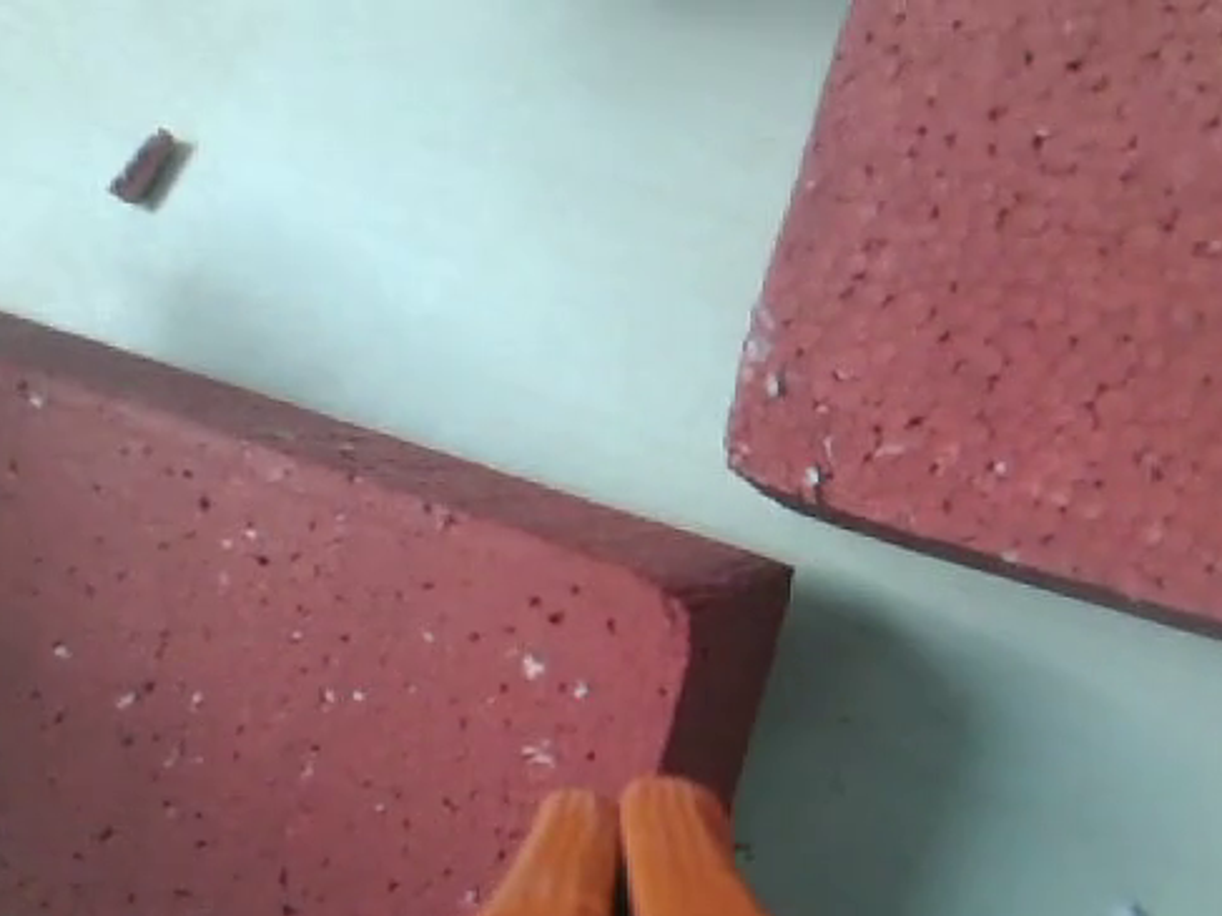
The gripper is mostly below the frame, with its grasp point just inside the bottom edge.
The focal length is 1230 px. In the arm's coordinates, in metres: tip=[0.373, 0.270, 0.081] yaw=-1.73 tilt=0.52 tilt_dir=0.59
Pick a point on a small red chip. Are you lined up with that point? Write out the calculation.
Small red chip: pixel (144, 164)
Going straight down, the gripper lands at: (828, 753)
Error right in the image ≈ -0.147 m
Error up in the image ≈ 0.114 m
Image right, in the arm's axes = (cos(yaw), sin(yaw)) = (cos(-1.73), sin(-1.73)) = (-0.159, -0.987)
Image up, in the arm's axes = (-sin(yaw), cos(yaw)) = (0.987, -0.159)
Move = error right × image right + error up × image up = -0.147 × (-0.159, -0.987) + 0.114 × (0.987, -0.159) = (0.136, 0.127) m
New position = tip + move = (0.373, 0.270) + (0.136, 0.127) = (0.509, 0.397) m
Distance to move = √(0.136² + 0.127²) = 0.186 m
Lined up (within 0.02 m)? 0.186 ≥ 0.02, so no
